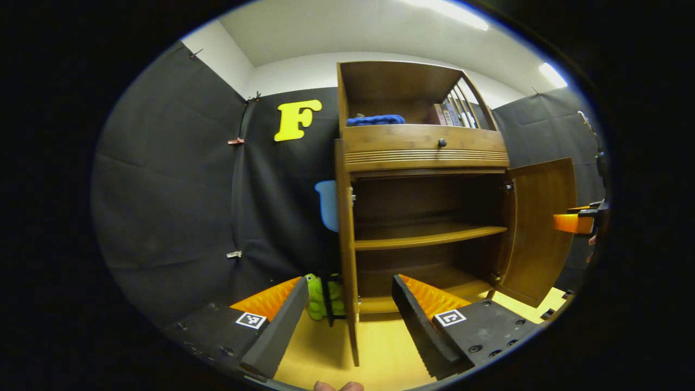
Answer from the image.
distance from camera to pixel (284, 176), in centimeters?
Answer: 91.6 cm, roughly.
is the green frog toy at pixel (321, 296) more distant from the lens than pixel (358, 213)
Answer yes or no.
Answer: no
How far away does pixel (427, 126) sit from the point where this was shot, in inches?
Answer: Pixel (427, 126) sits about 17.4 in away.
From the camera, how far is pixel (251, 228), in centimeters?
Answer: Depth: 88.7 cm.
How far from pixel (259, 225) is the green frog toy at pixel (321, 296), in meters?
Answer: Approximately 0.590 m.
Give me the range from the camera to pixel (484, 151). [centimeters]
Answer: About 40.7 cm.
